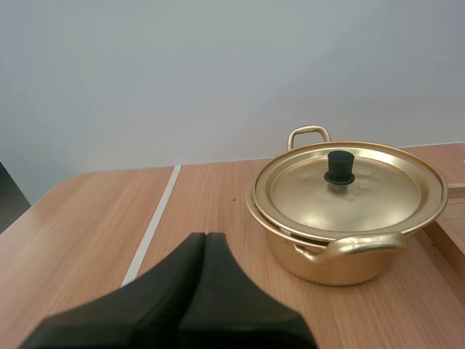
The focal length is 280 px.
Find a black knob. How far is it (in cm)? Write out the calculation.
Location: (339, 166)
Edges: (339, 150), (339, 185)
Apparent span = 185 - 150 = 35 px
Real span ≈ 3.3 cm
Distance = focal length × real span / apparent span = 280 × 3.3 / 35 = 26.4 cm
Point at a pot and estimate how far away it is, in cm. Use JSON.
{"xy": [341, 219], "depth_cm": 22.5}
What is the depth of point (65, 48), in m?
0.399
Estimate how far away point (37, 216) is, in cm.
41.0
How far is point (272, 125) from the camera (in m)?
0.457
